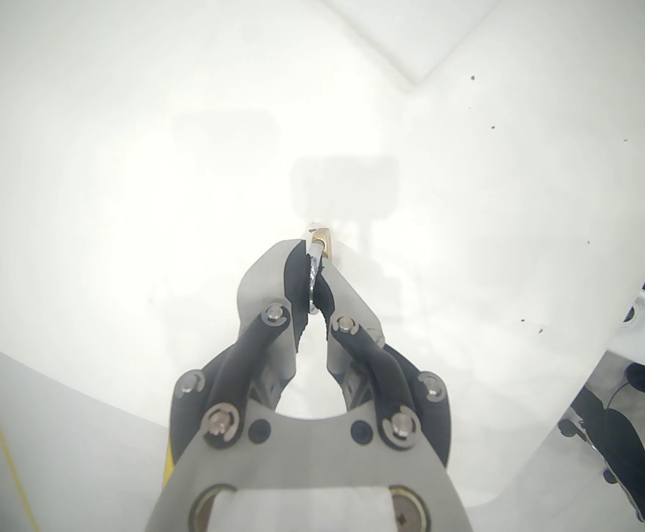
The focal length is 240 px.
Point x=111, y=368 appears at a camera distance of 21.5 cm.
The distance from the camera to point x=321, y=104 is 14.4 cm.
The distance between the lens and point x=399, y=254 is 16.4 cm.
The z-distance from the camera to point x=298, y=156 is 15.3 cm.
